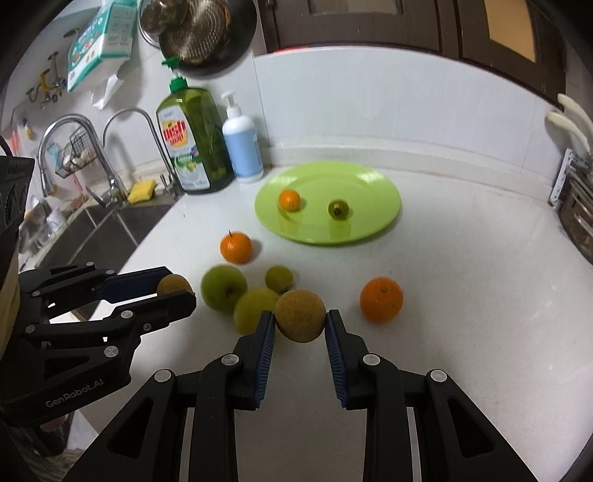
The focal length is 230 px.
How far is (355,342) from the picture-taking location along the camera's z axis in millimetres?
92

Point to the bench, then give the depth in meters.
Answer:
(463, 297), 0.208 meters

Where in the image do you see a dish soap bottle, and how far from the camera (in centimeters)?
[193,148], 35.5 centimeters

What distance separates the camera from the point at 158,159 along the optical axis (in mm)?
535

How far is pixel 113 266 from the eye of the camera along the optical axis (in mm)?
557

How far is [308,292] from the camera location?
0.12m

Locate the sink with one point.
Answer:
[93, 241]

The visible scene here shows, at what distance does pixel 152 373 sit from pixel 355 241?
0.966 feet

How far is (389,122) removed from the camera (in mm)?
362

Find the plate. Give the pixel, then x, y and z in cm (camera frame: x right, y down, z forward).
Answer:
(371, 208), at (10.5, -6.8, 32.0)

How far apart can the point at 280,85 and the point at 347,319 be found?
42.2cm

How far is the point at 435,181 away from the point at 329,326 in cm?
41.1

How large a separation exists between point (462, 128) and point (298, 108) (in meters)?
0.33

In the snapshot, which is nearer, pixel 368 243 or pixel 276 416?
pixel 276 416

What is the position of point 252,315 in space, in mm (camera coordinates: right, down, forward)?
(-39, 50, 182)

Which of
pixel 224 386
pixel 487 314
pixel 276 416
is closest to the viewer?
pixel 224 386

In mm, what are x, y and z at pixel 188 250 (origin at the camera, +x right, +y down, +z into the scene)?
(-168, -6, 318)

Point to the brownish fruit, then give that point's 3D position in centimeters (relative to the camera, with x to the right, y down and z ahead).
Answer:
[300, 315], at (0.0, 3.1, 11.2)

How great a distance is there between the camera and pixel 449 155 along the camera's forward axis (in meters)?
0.36

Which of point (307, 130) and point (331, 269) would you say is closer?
point (331, 269)

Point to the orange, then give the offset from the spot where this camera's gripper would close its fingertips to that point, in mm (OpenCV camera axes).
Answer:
(381, 299), offset (71, 3, 61)

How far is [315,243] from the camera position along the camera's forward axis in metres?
0.29

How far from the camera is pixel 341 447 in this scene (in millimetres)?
132
